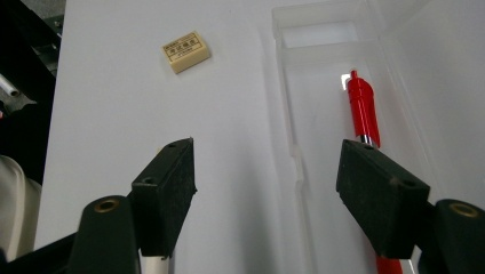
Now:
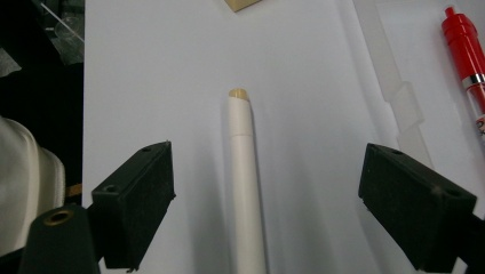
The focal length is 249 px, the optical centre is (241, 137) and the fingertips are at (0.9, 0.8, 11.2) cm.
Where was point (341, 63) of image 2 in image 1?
[259, 120]
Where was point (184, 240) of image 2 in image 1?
out of view
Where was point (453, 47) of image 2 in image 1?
[352, 106]
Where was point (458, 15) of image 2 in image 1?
[358, 79]
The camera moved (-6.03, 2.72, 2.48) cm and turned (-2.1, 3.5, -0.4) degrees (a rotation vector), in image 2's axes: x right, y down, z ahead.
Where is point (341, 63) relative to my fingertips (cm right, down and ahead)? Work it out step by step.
Match in image 1: (259, 120)
Lens distortion: small
With the camera's turn undone = (259, 120) rotated by (2.1, -3.5, 0.4) degrees = (244, 111)
Parallax in x = 244 - 341 = -97 px
Pixels from centre = 244 - 241 = 3 px
Depth = (focal length · move right - pixels from centre · move ahead) / parallax = (249 · (-6.03) - 3 · 2.48) / (-97) = (-1501.47 - 7.44) / (-97) = -1508.91 / (-97) = 15.6 cm
Right of the camera = (x - centre x) · depth / focal length = (341 - 241) · 15.6 / 249 = 6.3 cm
Down from the camera = (y - centre y) · depth / focal length = (63 - 137) · 15.6 / 249 = -4.6 cm
From the fingertips = (right, down, depth) - fingertips = (6.3, -4.6, 15.6) - (0.9, 0.8, 11.2) = (5.4, -5.4, 4.4) cm
Between the fingers? no
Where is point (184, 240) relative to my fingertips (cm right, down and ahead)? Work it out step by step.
Match in image 1: out of view, so can't triangulate
Estimated depth ≈ 12.1 cm
Right of the camera = (x - centre x) · depth / focal length = (184 - 241) · 12.1 / 249 = -2.8 cm
Down from the camera = (y - centre y) · depth / focal length = (240 - 137) · 12.1 / 249 = 5.0 cm
From the fingertips = (right, down, depth) - fingertips = (-2.8, 5.0, 12.1) - (0.9, 0.8, 11.2) = (-3.7, 4.2, 0.9) cm
Between the fingers? no
